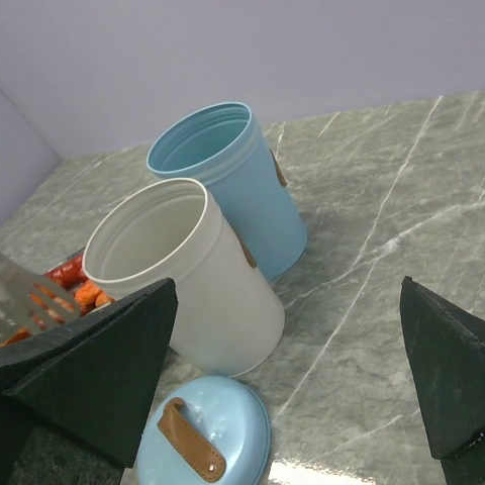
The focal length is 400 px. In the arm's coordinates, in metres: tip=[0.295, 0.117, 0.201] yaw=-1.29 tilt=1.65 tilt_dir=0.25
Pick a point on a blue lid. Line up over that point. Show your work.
Blue lid: at (223, 409)
Going straight down, the gripper lands at: (388, 448)
Offset right in the image: about -0.120 m
Offset up in the image: about 0.032 m
Image right, in the arm's axes = (cos(yaw), sin(yaw)) = (cos(-1.29), sin(-1.29)) = (0.277, -0.961)
Image up, in the arm's axes = (-sin(yaw), cos(yaw)) = (0.961, 0.277)
Move = offset right * image right + offset up * image up = -0.120 * (0.277, -0.961) + 0.032 * (0.961, 0.277) = (-0.002, 0.124) m
Goal = tip + move = (0.295, 0.117) + (-0.002, 0.124) = (0.293, 0.241) m
Distance to move = sqrt((-0.002)^2 + 0.124^2) = 0.124 m
Lined up to begin with (within 0.02 m)? 0.124 >= 0.02, so no
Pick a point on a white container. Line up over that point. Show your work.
White container: at (169, 231)
Going straight down, the gripper lands at: (388, 448)
Offset right in the image: about -0.148 m
Offset up in the image: about 0.159 m
Image right, in the arm's axes = (cos(yaw), sin(yaw)) = (cos(-1.29), sin(-1.29)) = (0.277, -0.961)
Image up, in the arm's axes = (-sin(yaw), cos(yaw)) = (0.961, 0.277)
Move = offset right * image right + offset up * image up = -0.148 * (0.277, -0.961) + 0.159 * (0.961, 0.277) = (0.112, 0.186) m
Goal = tip + move = (0.295, 0.117) + (0.112, 0.186) = (0.407, 0.303) m
Distance to move = sqrt(0.112^2 + 0.186^2) = 0.217 m
Lined up to begin with (within 0.02 m)? 0.217 >= 0.02, so no
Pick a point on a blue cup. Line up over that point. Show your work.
Blue cup: at (223, 157)
Going straight down, the gripper lands at: (388, 448)
Offset right in the image: about -0.078 m
Offset up in the image: about 0.188 m
Image right, in the arm's axes = (cos(yaw), sin(yaw)) = (cos(-1.29), sin(-1.29)) = (0.277, -0.961)
Image up, in the arm's axes = (-sin(yaw), cos(yaw)) = (0.961, 0.277)
Move = offset right * image right + offset up * image up = -0.078 * (0.277, -0.961) + 0.188 * (0.961, 0.277) = (0.159, 0.127) m
Goal = tip + move = (0.295, 0.117) + (0.159, 0.127) = (0.454, 0.244) m
Distance to move = sqrt(0.159^2 + 0.127^2) = 0.203 m
Lined up to begin with (within 0.02 m)? 0.203 >= 0.02, so no
